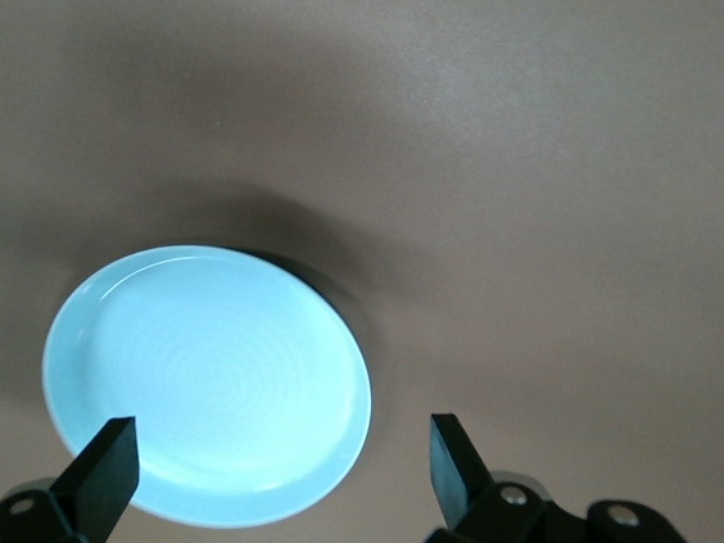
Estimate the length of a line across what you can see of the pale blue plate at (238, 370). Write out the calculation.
Physical size: about 18.0 cm
Edge pixels: (85, 281), (333, 488)
Apparent size = sqrt((333 - 85)^2 + (488 - 281)^2) = 323 px
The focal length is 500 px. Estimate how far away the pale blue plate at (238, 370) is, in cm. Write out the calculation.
Distance = focal length * physical size / apparent size = 500 * 18.0 / 323 = 27.9 cm
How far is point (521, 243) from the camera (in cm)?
25.3
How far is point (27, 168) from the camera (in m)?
0.258
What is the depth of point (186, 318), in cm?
27.8
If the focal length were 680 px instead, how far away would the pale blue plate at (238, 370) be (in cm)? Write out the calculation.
Distance = focal length * physical size / apparent size = 680 * 18.0 / 323 = 37.9 cm
